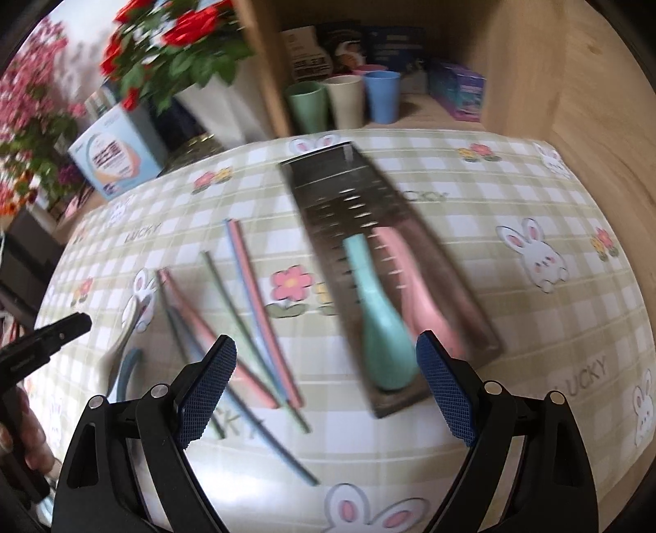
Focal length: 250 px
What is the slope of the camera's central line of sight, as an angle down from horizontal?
Around 55°.
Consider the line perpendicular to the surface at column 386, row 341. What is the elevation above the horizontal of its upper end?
Around 77°.
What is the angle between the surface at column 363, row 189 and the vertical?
Around 88°.
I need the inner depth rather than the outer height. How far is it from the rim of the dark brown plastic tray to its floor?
Around 4.1 cm.
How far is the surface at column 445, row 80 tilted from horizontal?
Around 89°.
